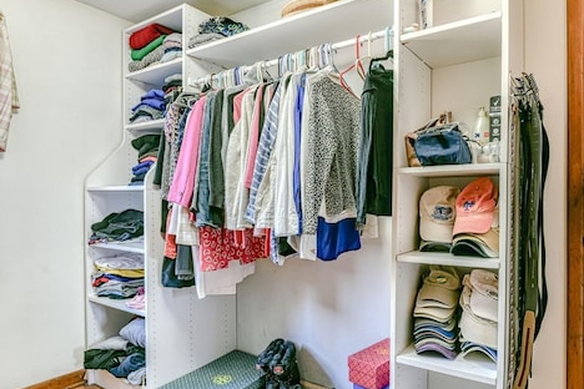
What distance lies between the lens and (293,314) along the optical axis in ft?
7.73

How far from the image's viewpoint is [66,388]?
246cm

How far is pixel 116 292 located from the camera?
2.43 metres

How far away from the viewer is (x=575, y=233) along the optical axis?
151cm

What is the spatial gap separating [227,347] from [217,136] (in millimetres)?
1406

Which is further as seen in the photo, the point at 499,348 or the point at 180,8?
the point at 180,8

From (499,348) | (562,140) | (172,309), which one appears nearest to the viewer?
(499,348)

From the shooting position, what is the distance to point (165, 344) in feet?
7.26

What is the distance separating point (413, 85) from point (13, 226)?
2161mm

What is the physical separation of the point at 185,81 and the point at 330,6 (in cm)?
93

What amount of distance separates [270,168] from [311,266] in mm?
840

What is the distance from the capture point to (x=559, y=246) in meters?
1.53

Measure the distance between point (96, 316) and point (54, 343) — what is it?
0.26 m

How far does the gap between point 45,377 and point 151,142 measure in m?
1.46

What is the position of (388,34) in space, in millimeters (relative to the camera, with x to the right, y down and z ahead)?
(372, -609, 1616)

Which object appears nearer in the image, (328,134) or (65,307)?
(328,134)

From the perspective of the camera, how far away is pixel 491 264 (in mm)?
1300

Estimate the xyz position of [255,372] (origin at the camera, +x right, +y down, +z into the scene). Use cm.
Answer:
(-20, 99, 230)

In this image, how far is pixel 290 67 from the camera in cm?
189

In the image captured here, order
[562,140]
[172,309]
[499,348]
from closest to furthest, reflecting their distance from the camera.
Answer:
[499,348] → [562,140] → [172,309]

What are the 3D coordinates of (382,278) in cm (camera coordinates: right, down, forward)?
(44, 41, 199)

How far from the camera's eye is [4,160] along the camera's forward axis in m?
2.31

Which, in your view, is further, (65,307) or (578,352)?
(65,307)
